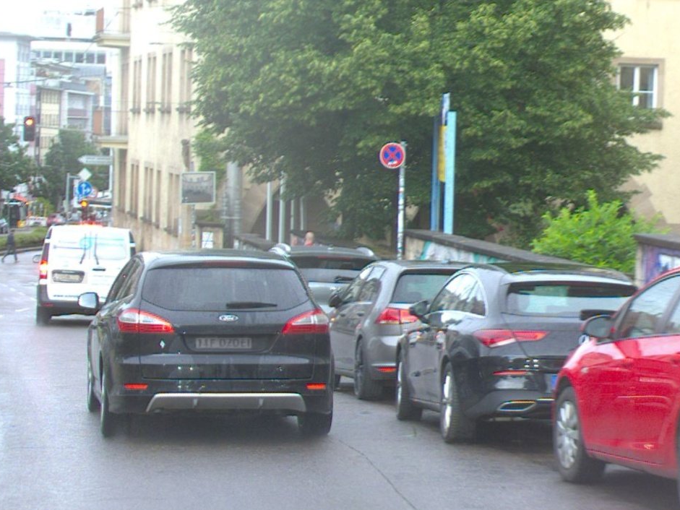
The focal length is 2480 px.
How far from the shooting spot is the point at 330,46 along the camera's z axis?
45314 millimetres

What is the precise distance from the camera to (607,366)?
1572 cm

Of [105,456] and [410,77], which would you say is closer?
[105,456]

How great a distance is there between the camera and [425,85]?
45468mm

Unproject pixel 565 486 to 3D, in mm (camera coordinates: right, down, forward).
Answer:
(1467, 1500, 16095)

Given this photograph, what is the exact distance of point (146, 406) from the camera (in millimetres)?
18332

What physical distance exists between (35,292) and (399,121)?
7.29m

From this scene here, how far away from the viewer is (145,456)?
58.7 feet

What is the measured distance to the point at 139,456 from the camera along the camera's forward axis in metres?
18.3

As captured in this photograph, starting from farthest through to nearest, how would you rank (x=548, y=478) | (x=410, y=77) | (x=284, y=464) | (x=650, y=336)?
(x=410, y=77) > (x=284, y=464) > (x=548, y=478) > (x=650, y=336)

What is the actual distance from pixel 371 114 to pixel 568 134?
12.6ft

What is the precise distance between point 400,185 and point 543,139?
3093 mm

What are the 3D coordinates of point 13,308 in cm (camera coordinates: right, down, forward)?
(-591, 96, 4519)

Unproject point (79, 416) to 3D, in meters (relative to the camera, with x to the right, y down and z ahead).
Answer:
(-2.27, 1.40, 21.71)

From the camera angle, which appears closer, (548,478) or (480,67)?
(548,478)

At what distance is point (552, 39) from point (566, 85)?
109 cm

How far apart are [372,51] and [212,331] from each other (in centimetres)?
2810

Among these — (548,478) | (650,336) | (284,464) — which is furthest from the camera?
(284,464)

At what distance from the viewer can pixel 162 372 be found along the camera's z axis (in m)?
18.3

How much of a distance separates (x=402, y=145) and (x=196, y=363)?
2729 centimetres

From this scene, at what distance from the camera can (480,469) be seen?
1707cm

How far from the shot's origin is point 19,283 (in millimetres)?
45216

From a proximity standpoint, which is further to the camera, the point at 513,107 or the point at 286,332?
the point at 513,107
